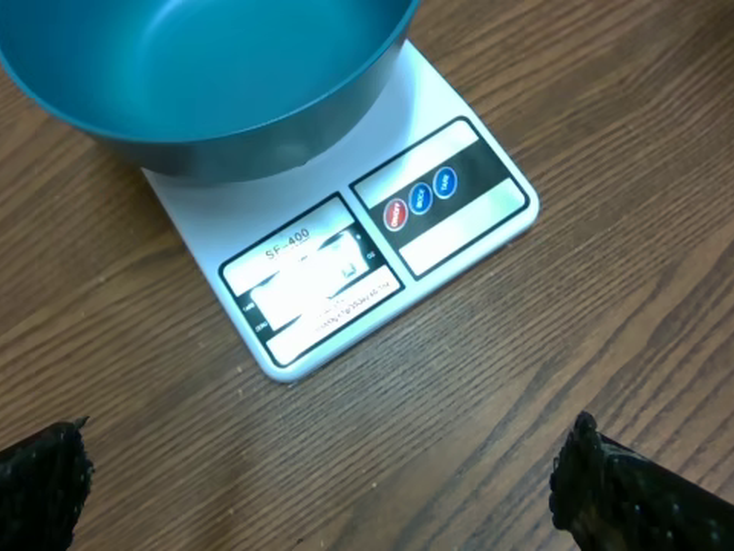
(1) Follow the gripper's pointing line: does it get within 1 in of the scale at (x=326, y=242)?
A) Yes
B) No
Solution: A
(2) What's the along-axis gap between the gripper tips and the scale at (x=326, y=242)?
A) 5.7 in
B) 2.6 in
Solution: A
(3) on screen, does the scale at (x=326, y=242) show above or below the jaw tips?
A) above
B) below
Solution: A
